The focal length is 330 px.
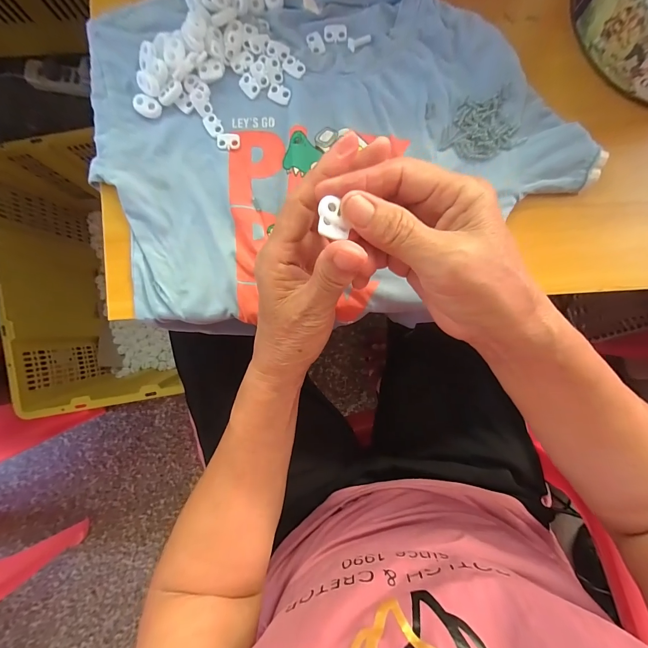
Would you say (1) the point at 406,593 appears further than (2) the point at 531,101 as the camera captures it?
No

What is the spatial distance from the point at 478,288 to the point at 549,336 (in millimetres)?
55

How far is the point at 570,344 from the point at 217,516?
268 millimetres

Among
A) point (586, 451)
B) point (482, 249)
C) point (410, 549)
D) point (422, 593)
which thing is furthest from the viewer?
point (410, 549)

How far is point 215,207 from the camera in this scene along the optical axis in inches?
10.60

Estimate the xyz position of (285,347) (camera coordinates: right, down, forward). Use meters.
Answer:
(-0.026, 0.016, 0.220)

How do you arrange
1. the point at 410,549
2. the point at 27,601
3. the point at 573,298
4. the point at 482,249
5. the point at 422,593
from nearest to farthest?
the point at 482,249 < the point at 422,593 < the point at 410,549 < the point at 573,298 < the point at 27,601

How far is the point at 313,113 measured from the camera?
0.272 metres

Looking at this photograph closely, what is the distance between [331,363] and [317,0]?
650mm

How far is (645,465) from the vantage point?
0.711 feet

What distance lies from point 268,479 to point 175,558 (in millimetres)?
95

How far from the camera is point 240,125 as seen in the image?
27.4cm

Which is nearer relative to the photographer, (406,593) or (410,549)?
(406,593)

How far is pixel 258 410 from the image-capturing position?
0.244 metres

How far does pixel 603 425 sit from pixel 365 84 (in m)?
0.307

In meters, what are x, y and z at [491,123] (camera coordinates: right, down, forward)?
(0.137, -0.164, 0.268)

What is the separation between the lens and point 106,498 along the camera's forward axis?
31.56 inches

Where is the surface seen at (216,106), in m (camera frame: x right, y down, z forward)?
(-0.089, -0.180, 0.271)

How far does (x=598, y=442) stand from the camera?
0.223 metres

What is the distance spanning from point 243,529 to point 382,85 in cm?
37.7

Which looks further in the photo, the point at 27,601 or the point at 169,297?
the point at 27,601

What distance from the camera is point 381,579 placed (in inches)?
9.05

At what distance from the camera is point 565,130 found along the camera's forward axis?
260 millimetres
